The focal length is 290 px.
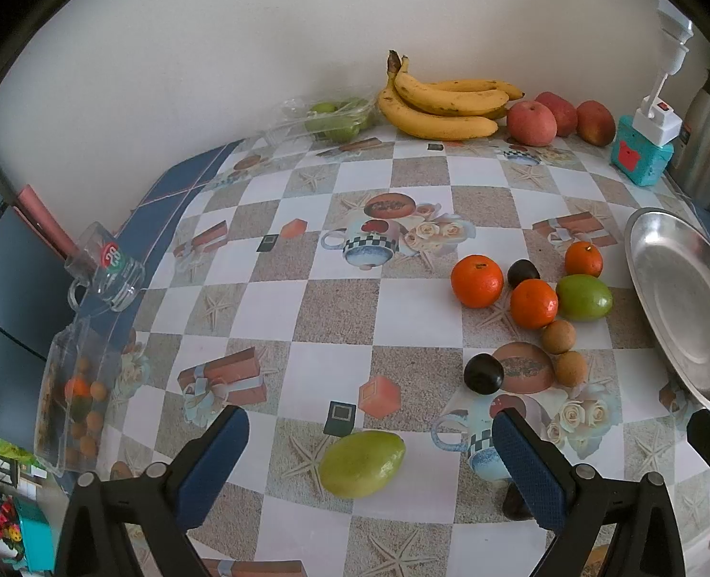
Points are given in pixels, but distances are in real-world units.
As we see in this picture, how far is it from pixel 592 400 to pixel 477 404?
0.095 metres

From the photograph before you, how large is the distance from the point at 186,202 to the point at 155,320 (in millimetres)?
247

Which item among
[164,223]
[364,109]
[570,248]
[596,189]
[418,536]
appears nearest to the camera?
[418,536]

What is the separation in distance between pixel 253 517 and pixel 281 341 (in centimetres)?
14.7

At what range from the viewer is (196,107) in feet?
1.590

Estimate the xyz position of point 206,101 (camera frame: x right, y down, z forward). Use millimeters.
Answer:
(-315, -407, 474)

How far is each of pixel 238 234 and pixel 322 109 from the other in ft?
0.923

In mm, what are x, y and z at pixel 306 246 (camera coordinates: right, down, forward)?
(-49, -44, 296)

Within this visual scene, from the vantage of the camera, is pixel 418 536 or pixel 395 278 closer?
pixel 418 536

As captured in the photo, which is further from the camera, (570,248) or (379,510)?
(570,248)

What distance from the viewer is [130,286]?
1.087 ft

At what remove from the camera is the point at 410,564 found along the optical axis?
0.121 meters

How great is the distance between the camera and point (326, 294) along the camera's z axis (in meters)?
0.256

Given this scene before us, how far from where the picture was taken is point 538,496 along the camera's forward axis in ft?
0.189

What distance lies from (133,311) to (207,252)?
0.462ft

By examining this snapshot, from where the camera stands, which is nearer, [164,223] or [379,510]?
[379,510]

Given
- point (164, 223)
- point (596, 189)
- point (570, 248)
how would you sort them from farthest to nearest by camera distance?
point (164, 223) > point (596, 189) > point (570, 248)

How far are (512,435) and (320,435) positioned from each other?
0.143 meters

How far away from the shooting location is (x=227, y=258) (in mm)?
319

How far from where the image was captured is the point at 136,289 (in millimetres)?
340

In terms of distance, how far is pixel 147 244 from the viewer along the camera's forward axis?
0.408 m

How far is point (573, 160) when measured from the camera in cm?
29.9

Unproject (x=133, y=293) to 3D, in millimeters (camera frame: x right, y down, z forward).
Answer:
(-319, -3, 336)
